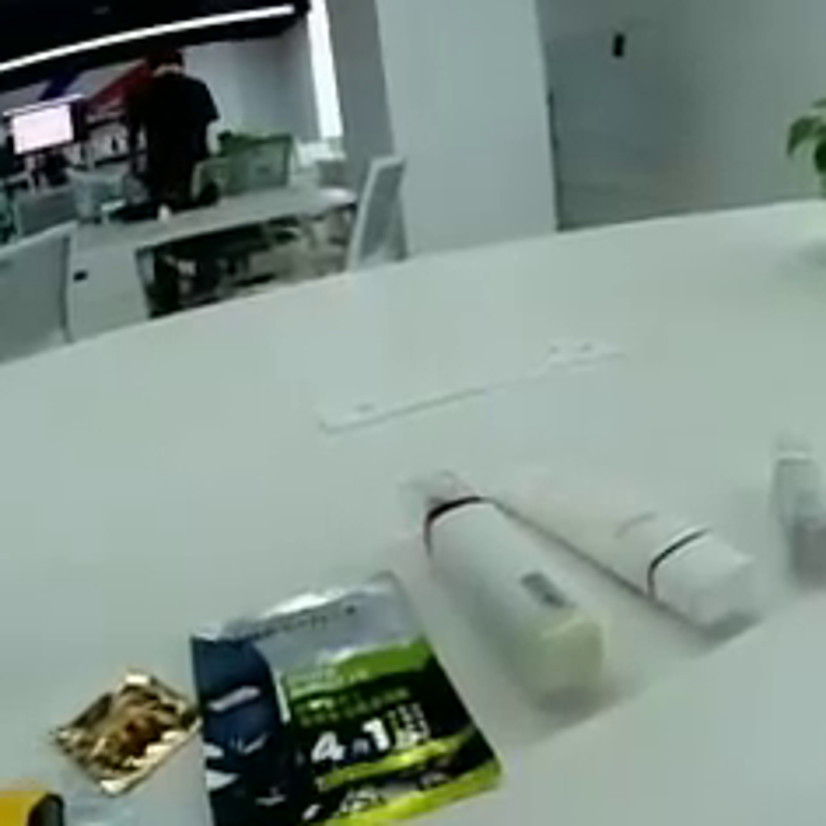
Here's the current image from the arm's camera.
- Along the camera's left-right direction, which way would the white tube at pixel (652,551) have to move to get farther from the small gold packet at pixel (138,726): left or right?
[1] right
[2] left
- 1
- Using the usual image convention with the origin at the top-left corner, which has a smaller row index: the white bottle at pixel (488,561) or the small gold packet at pixel (138,726)?
[1] the small gold packet
[2] the white bottle
- 2
- To centre the white tube in the frame, would a left or right pan of the camera help?
[1] left
[2] right
- 2
- Cropping in from just one edge, from which edge, top or bottom, would the white tube survive longer than the small gold packet at pixel (138,726)?
[1] bottom
[2] top
- 1
- If the aim is to nudge the white bottle at pixel (488,561) so it ends up further from the small gold packet at pixel (138,726), should the gripper contact the white bottle at pixel (488,561) on its right or left side from the camera's perspective?
[1] right
[2] left
- 2
